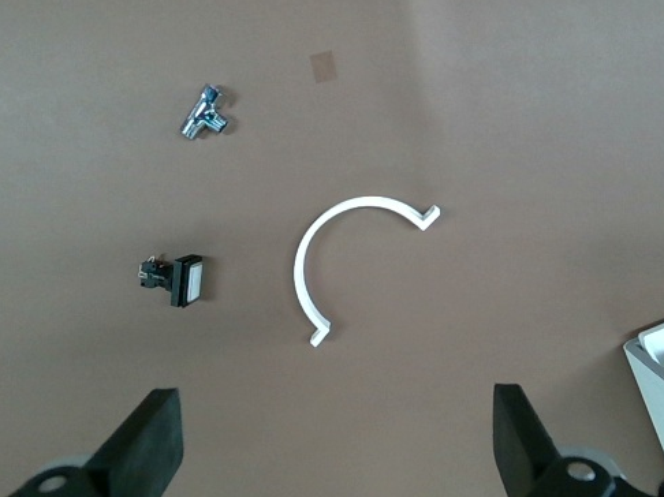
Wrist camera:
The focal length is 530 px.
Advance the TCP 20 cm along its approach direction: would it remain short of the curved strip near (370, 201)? yes
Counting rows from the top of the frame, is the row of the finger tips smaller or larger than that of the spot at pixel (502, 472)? smaller
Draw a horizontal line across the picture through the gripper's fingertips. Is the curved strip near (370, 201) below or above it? above
